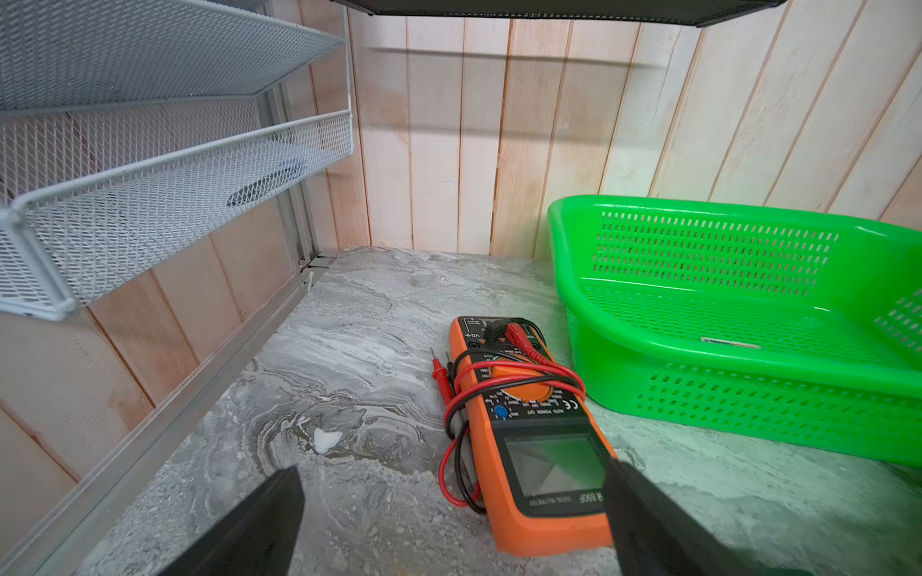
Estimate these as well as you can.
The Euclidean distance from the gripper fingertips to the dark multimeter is 0.106 metres.
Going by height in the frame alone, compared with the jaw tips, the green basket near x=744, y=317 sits higher.
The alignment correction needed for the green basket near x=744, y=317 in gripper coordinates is 0.322 metres to the right and 0.093 metres down.
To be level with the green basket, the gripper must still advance 0.245 metres.
